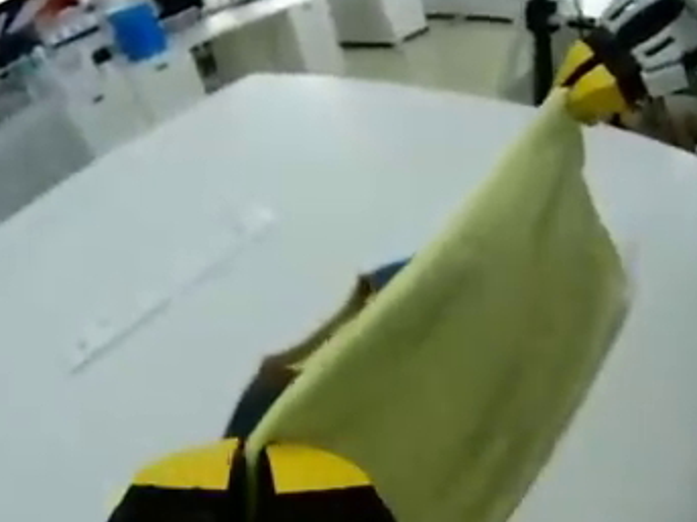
does the spot at pixel [277, 45] sit further than 670 centimeters away from the lens
Answer yes or no.

no

Which is nearest the camera out of the spot at pixel [332, 478] and the spot at pixel [204, 179]?

The spot at pixel [332, 478] is nearer.

the spot at pixel [43, 462] or the spot at pixel [49, 37] nearer to camera

The spot at pixel [43, 462] is closest.

Please report the distance between the lens and the spot at pixel [143, 293].

It's about 44.6 centimeters away.

From where this photo was taken, how far away is the spot at pixel [275, 472]?

9.4 centimeters, roughly.

What's the 3D distance the spot at pixel [143, 293] to the spot at pixel [49, 37]?

That's roughly 578.5 centimeters.

dist the spot at pixel [275, 472] to the spot at pixel [277, 45]?

~304.3 centimeters

